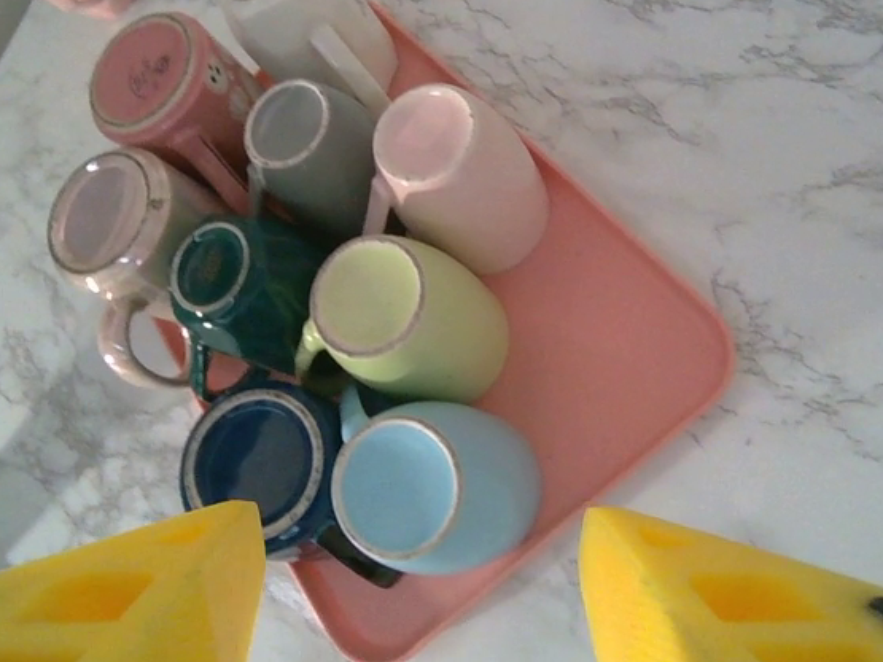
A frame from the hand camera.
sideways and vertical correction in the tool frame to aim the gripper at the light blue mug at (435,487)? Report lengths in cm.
0.5 to the right, 10.1 down
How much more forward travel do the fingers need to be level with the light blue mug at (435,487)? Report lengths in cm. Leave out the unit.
12.3
